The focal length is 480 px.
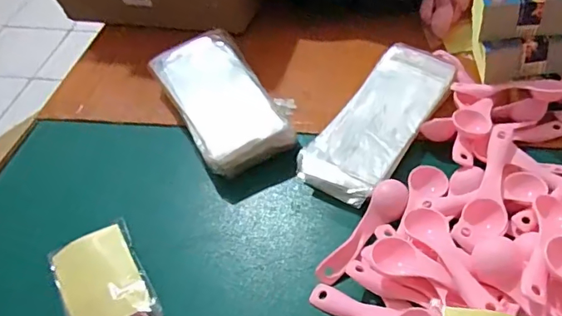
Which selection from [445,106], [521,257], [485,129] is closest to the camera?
[521,257]

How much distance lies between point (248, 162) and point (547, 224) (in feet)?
0.904

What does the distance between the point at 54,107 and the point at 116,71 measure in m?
0.079

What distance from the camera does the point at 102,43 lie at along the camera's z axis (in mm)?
688

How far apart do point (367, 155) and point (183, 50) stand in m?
0.246

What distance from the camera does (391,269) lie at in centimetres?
35.1

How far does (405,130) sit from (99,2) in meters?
0.433

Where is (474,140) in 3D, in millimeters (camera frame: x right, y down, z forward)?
(180, -16, 426)

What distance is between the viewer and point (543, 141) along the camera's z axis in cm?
43.7

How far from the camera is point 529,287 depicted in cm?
29.8

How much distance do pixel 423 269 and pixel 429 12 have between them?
344 mm

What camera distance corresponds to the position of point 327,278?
39.6 cm

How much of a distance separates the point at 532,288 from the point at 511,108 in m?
0.214

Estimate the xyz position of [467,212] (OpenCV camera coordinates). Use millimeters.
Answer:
(155, 45, 379)

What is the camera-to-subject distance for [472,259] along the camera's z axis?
1.128 feet

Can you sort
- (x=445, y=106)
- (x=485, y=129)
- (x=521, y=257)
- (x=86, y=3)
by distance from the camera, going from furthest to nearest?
(x=86, y=3) → (x=445, y=106) → (x=485, y=129) → (x=521, y=257)

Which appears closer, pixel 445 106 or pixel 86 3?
pixel 445 106

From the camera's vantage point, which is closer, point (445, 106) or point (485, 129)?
point (485, 129)

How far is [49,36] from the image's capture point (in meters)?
2.368

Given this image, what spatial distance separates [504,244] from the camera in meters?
0.340

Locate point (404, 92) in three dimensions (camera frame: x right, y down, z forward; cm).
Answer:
(12.7, -6.6, 48.5)

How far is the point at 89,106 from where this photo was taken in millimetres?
609
